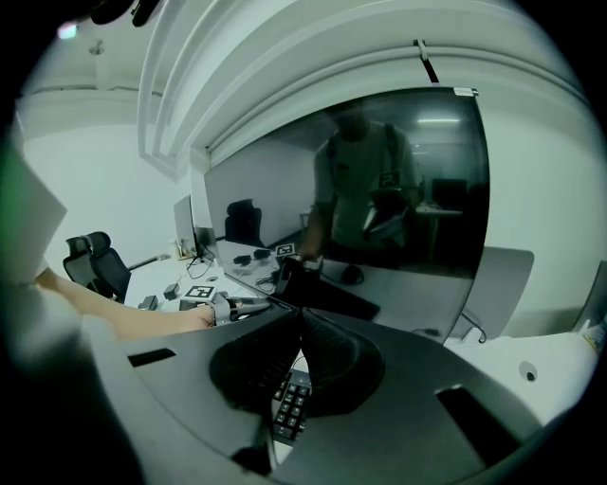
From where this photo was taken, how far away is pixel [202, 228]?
about 0.828 m
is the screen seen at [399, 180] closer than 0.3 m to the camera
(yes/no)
yes
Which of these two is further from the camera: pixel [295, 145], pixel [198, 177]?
pixel [198, 177]
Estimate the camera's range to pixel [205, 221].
about 1.274 m
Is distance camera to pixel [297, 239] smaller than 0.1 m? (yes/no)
no
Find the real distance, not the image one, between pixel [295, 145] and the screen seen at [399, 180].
about 0.153 m
